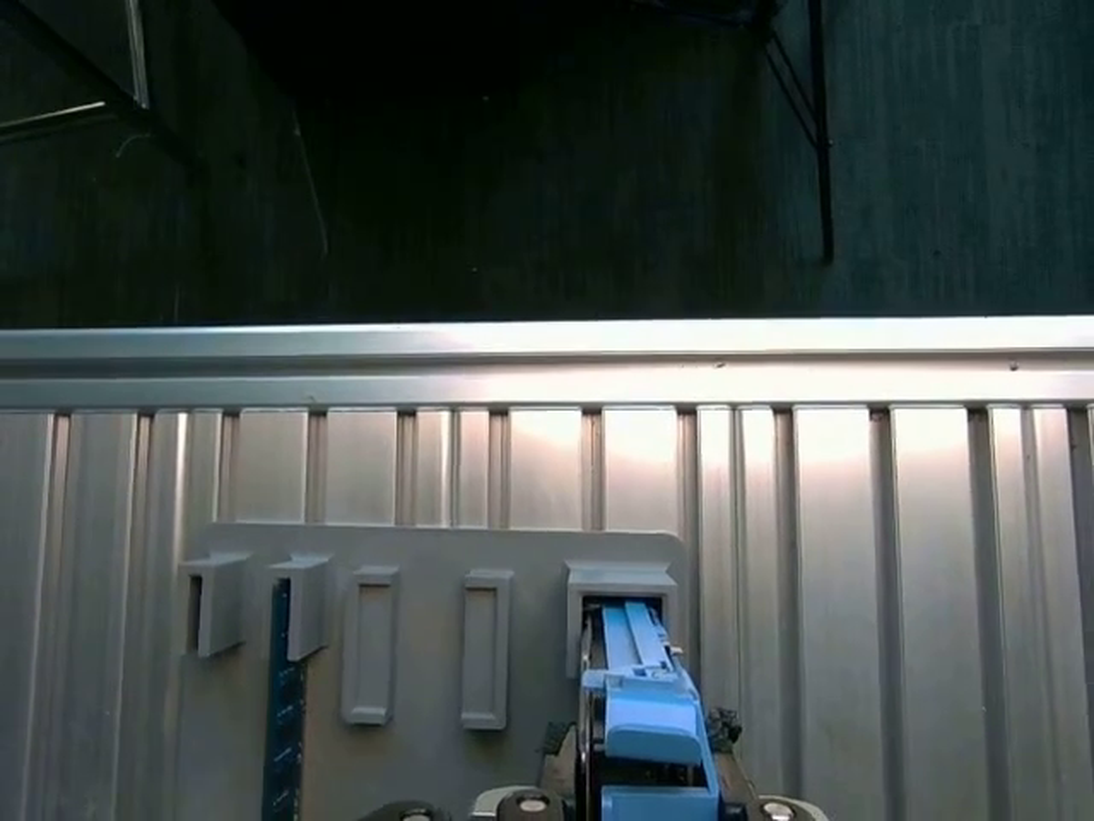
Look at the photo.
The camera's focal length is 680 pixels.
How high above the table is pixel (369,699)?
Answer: Measured up from the table, pixel (369,699) is at 1.7 centimeters.
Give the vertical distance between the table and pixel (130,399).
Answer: Relative to the table, the height of pixel (130,399) is 0.0 centimeters.
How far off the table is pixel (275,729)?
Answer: Relative to the table, the height of pixel (275,729) is 2.9 centimeters.
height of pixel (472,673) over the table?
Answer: Measured up from the table, pixel (472,673) is at 1.6 centimeters.
